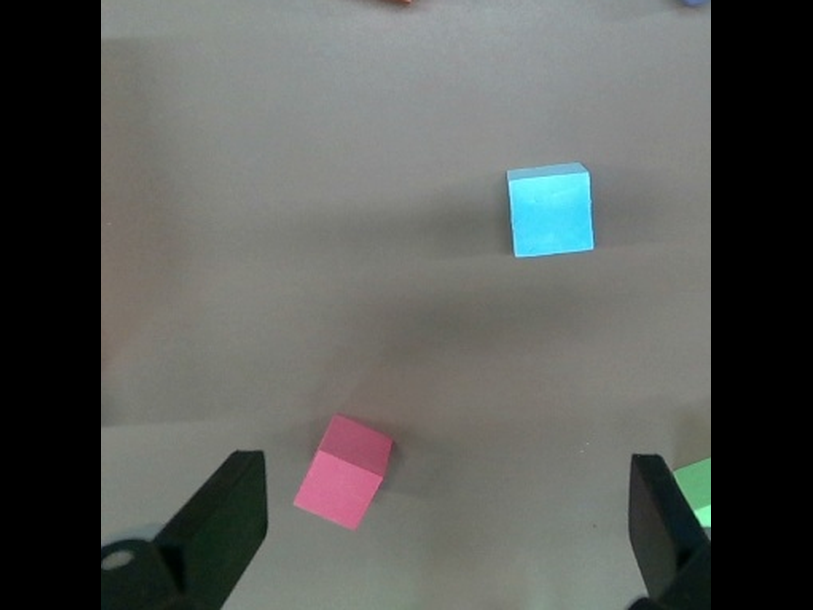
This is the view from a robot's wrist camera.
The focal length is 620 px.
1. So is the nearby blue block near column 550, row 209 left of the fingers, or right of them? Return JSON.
{"estimate": "right"}
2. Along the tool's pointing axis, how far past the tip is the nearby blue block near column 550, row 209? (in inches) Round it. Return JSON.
{"estimate_in": 12}
